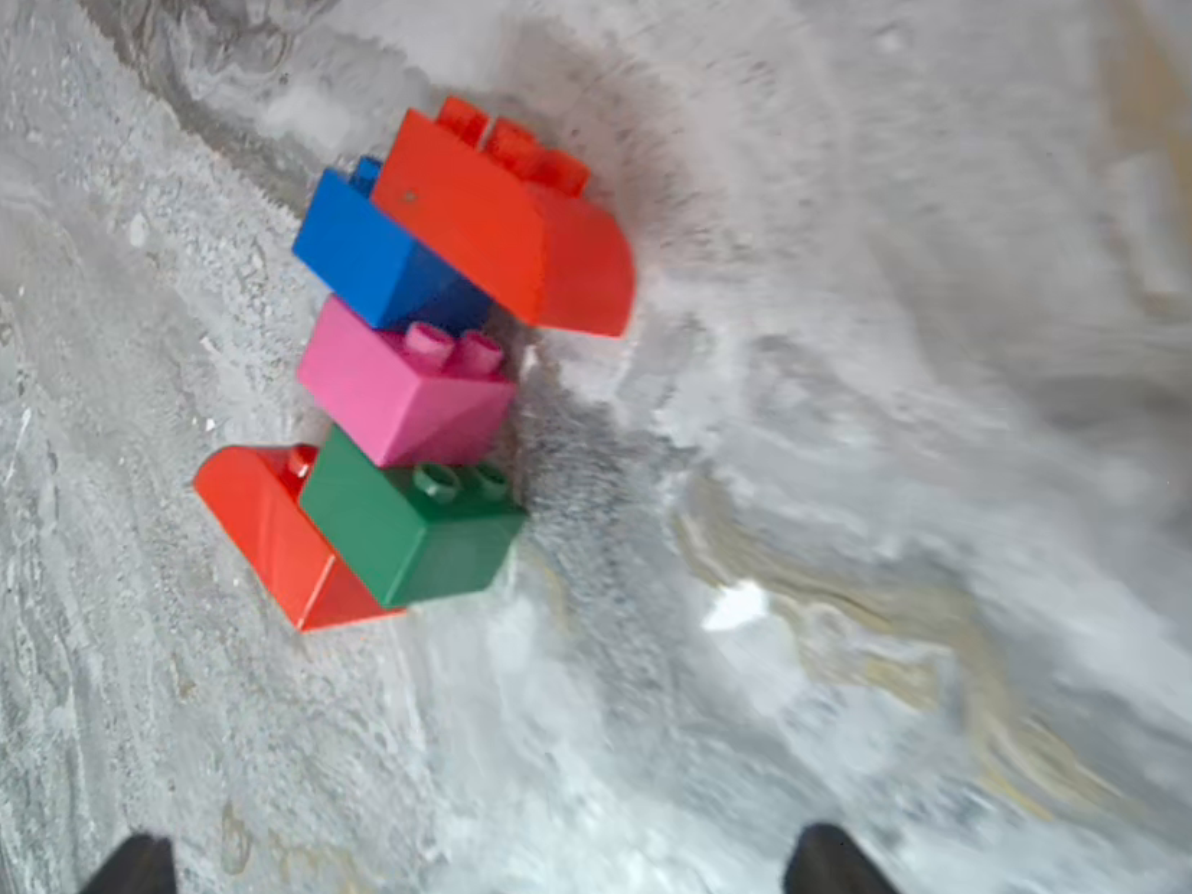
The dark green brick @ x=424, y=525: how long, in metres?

0.042 m

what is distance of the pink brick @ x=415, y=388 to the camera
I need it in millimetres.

178 mm

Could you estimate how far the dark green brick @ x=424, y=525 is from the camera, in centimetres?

17.6 cm

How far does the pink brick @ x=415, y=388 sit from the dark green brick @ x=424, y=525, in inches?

0.9 in

